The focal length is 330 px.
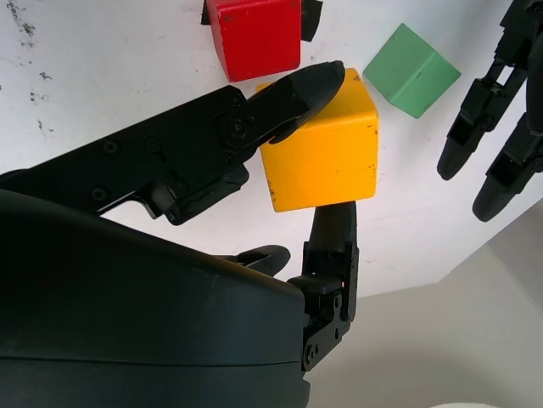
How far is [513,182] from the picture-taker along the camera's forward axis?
0.810 ft

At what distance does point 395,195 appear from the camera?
496mm

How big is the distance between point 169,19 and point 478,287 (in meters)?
1.70

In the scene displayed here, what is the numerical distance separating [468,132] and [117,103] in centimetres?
28.2

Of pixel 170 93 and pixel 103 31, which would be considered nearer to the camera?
pixel 103 31

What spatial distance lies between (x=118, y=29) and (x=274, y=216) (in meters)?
0.27

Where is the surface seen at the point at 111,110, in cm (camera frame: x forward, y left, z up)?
(25.3, 12.8, 7.2)

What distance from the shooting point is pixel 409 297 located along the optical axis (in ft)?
4.32

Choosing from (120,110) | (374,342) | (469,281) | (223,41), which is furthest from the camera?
(469,281)

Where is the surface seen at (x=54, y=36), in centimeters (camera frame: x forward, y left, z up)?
(20.4, 13.9, 10.4)

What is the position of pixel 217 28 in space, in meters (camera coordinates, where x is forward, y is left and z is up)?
(0.195, 0.036, 0.104)

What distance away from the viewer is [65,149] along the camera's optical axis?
26.6cm

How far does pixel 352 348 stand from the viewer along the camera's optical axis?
1.08 meters

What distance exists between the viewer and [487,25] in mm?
304

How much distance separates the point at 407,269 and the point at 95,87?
0.74 metres

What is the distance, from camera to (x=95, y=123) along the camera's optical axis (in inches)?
10.14

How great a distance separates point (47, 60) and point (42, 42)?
1.2 centimetres

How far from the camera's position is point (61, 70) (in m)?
0.22

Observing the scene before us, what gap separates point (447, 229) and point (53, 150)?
2.198 feet

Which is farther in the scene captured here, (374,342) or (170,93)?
(374,342)

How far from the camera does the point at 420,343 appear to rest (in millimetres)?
1186

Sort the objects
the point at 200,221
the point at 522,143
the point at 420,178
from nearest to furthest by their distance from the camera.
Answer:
the point at 522,143
the point at 200,221
the point at 420,178

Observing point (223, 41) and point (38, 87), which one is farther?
point (38, 87)
